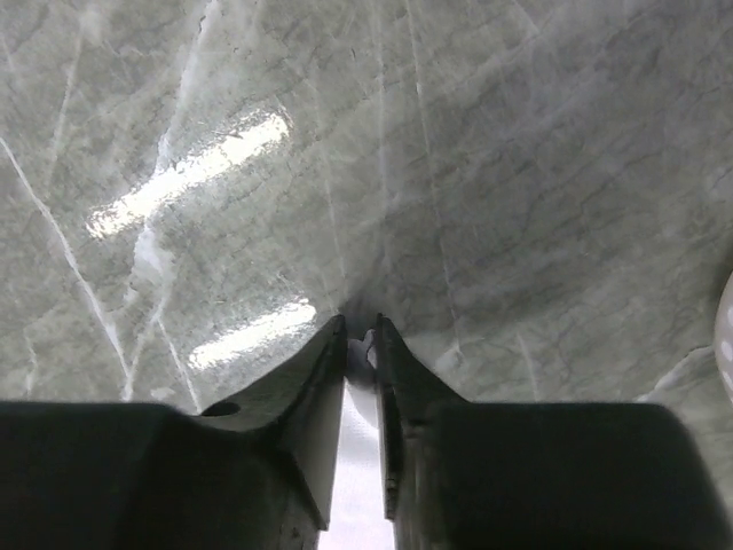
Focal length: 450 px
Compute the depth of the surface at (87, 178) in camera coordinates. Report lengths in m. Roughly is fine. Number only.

0.13

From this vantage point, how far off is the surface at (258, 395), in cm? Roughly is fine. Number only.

8

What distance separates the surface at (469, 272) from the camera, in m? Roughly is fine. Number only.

0.14

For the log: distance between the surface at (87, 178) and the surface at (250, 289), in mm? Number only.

59

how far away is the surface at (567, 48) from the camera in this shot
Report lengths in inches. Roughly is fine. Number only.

5

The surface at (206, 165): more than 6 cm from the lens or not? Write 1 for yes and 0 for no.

1

